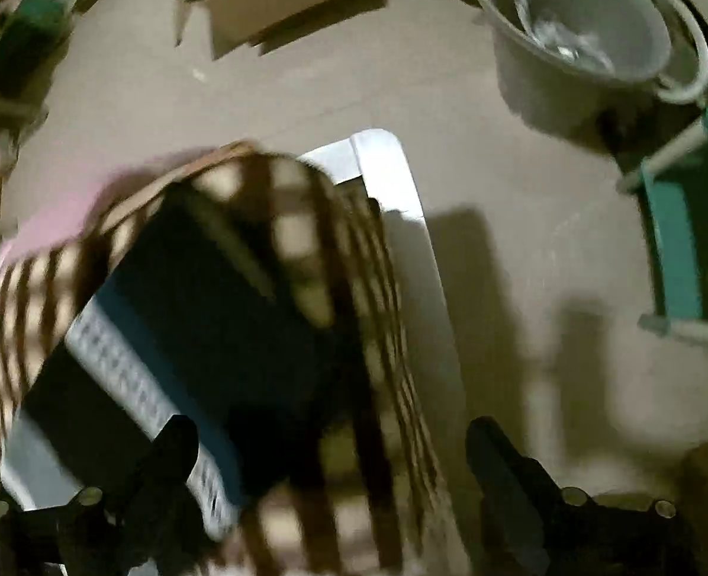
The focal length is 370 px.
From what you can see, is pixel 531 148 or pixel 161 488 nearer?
pixel 161 488

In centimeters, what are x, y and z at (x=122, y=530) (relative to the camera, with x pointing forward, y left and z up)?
(5.2, 4.8, -5.0)

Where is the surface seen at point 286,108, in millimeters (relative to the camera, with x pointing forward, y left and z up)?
(515, 101, 284)

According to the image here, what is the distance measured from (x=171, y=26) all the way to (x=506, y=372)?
38.43 inches

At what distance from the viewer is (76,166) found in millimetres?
695

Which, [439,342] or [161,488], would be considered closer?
[161,488]

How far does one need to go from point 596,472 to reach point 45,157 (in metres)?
1.51

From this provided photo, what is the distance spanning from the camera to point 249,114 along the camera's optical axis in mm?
535

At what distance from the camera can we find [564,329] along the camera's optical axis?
1.257 feet

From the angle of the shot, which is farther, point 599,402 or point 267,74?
point 267,74

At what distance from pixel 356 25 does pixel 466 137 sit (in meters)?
0.28

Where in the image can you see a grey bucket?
(570, 24)

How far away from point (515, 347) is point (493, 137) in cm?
26.3

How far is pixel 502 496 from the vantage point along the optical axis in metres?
0.07

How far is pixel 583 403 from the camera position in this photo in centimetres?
36.8

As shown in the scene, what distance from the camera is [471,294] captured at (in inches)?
16.45

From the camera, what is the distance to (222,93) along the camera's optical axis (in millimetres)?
558

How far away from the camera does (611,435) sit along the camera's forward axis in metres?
0.35
